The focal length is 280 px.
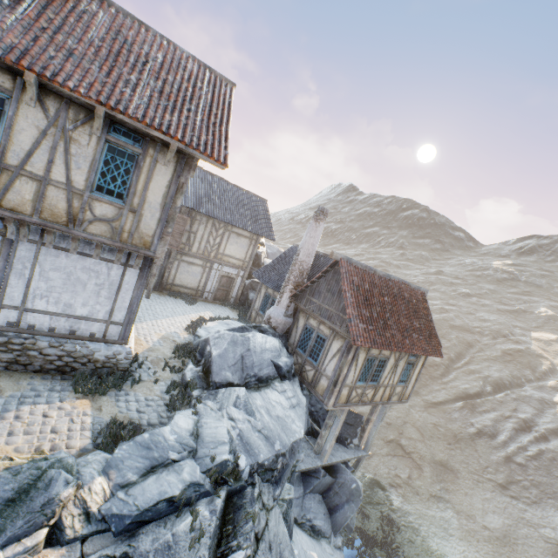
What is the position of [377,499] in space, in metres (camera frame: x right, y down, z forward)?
(7.22, 16.21, 20.55)

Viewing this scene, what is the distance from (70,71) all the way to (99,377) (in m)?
7.80

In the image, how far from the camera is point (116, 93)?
21.1ft

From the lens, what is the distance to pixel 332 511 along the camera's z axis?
1310cm

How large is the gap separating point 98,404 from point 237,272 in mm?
14314

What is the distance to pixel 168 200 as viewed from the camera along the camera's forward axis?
24.8ft

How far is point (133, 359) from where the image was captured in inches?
377

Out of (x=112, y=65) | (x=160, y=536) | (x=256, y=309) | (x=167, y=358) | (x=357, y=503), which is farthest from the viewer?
(x=256, y=309)

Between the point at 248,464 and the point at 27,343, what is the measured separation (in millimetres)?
6503

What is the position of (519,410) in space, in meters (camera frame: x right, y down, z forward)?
(25.67, 14.02, 29.81)

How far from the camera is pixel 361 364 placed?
11.8 metres

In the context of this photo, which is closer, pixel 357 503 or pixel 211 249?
pixel 357 503

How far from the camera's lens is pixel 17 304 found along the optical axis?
23.5 feet

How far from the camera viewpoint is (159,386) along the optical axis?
8883 millimetres

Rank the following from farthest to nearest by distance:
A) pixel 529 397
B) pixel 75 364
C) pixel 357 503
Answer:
pixel 529 397
pixel 357 503
pixel 75 364

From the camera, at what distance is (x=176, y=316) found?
15.3 m

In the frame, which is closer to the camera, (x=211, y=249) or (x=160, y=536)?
(x=160, y=536)

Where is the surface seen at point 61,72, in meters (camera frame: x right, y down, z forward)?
(-4.52, -4.29, 5.80)

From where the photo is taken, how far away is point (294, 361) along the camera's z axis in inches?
536

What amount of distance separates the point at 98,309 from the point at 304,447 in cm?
1098

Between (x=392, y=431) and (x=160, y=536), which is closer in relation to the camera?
(x=160, y=536)

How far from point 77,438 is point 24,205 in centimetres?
532

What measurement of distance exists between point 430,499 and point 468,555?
360 cm
